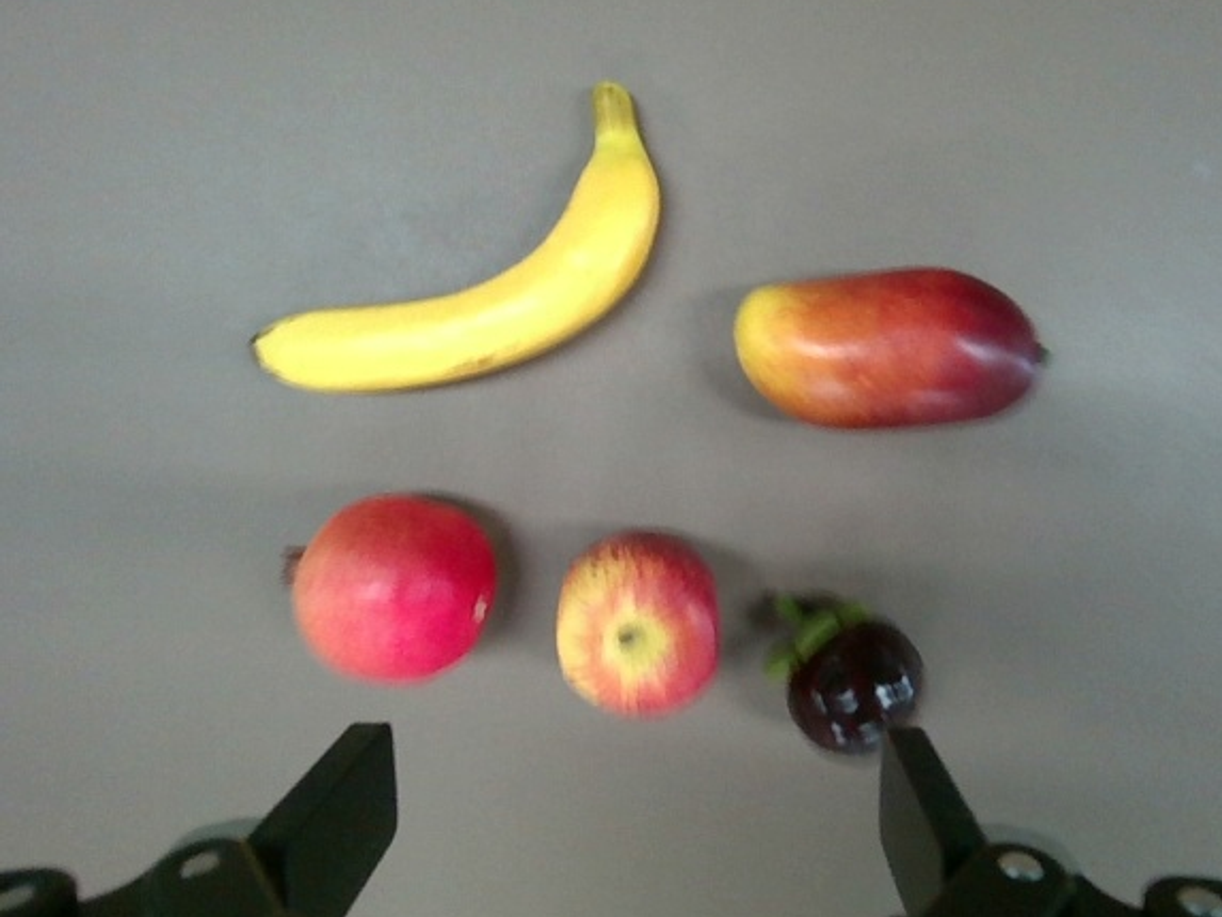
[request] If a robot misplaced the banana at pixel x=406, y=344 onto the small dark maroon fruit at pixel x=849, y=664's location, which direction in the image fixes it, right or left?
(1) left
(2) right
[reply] 1
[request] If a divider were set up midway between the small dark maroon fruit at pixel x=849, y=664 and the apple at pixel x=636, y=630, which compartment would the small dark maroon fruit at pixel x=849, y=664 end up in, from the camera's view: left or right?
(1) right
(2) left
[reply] 1
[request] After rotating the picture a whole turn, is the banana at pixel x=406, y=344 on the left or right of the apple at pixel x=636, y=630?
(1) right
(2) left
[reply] 2
